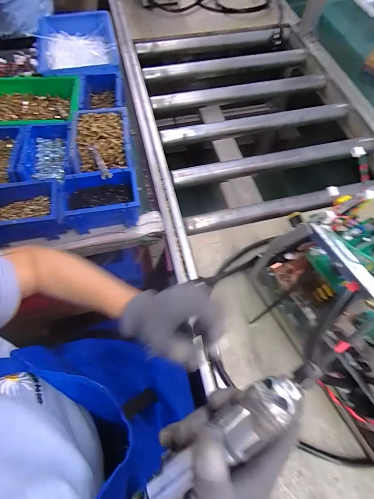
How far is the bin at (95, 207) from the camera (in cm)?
53.4
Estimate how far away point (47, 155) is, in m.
0.545
